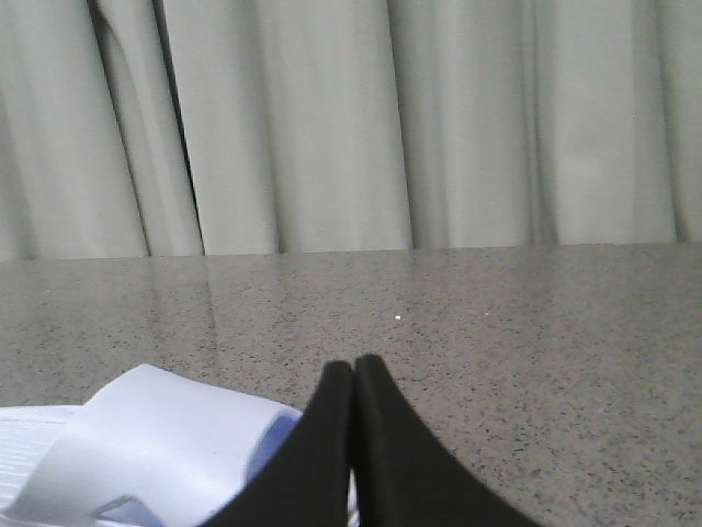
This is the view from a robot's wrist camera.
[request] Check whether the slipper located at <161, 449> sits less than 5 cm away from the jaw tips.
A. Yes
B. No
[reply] B
